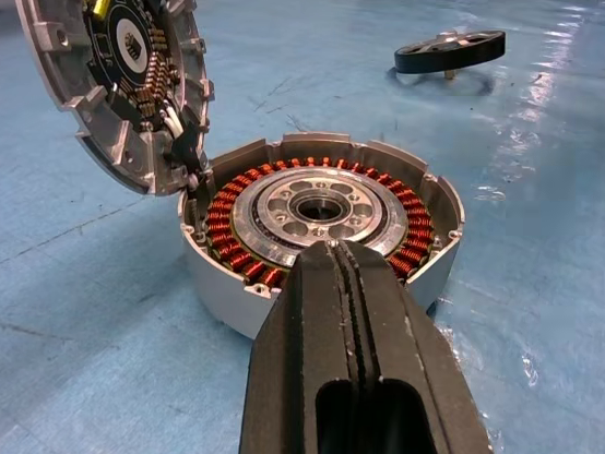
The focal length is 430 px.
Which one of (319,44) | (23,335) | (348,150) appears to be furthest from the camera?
(319,44)

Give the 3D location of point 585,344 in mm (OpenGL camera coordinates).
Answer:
(92, -38, -141)

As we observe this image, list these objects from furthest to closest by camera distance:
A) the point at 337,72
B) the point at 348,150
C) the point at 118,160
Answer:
the point at 337,72 > the point at 348,150 > the point at 118,160

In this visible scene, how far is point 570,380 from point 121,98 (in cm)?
15.7

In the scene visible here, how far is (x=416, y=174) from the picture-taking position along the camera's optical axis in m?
0.167

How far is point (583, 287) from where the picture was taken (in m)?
0.162

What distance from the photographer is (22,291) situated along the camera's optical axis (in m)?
0.152

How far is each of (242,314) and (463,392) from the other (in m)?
0.074

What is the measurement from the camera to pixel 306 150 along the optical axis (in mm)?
185

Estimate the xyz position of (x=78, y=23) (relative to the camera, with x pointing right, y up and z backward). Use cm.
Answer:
(-5.5, 5.0, -10.3)

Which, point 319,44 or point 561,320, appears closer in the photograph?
point 561,320

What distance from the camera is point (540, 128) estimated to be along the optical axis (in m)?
0.281

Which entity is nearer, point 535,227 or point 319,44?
point 535,227

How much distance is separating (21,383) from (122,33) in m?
0.108

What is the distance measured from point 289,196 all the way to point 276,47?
30.8 centimetres

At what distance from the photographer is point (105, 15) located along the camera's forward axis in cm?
12.0

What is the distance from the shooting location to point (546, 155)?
0.819 ft

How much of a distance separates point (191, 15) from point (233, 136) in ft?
0.310

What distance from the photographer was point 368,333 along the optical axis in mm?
69

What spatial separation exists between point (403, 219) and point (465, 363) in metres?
0.050

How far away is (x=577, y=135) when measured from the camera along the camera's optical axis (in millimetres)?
273

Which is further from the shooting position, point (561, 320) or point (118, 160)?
point (561, 320)

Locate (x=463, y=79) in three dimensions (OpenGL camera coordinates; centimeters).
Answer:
(13.3, 12.3, -35.6)
